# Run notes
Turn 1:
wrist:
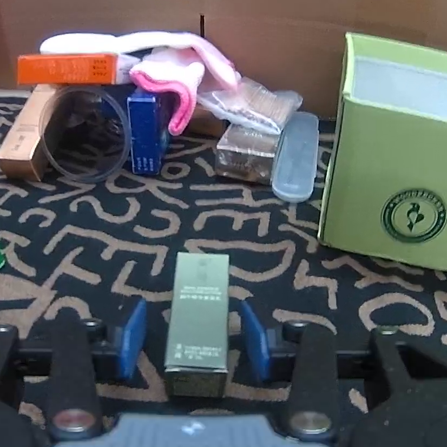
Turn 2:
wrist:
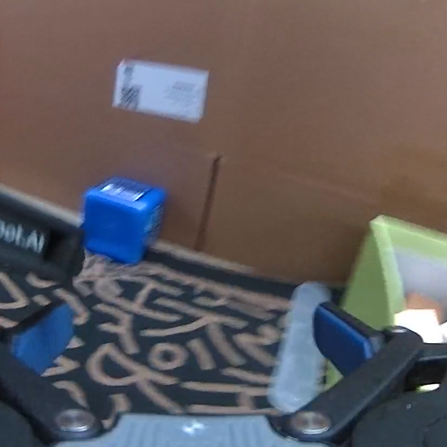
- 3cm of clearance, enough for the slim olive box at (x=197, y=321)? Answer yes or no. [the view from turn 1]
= yes
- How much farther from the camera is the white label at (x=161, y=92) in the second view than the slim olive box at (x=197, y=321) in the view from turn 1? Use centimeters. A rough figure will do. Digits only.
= 20
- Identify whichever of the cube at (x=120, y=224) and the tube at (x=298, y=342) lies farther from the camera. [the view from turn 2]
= cube
